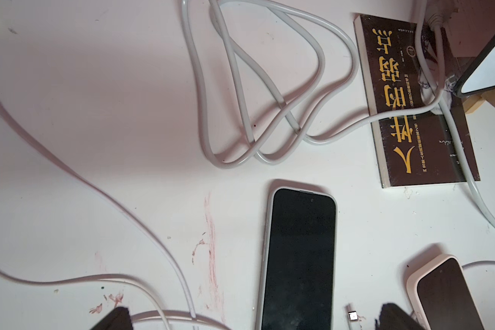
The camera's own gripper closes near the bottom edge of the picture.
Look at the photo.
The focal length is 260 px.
[request] Left or right: which way must the jaws travel to line up with the phone at [297, 286]?
[reply] right
[request] Left or right: which way must the jaws travel to line up with the book at [413, 141]?
[reply] right
[request] How far forward must the end effector still travel before its fingertips draw level with the phone at [297, 286]? Report lengths in cm. Number only.
[reply] 10.7
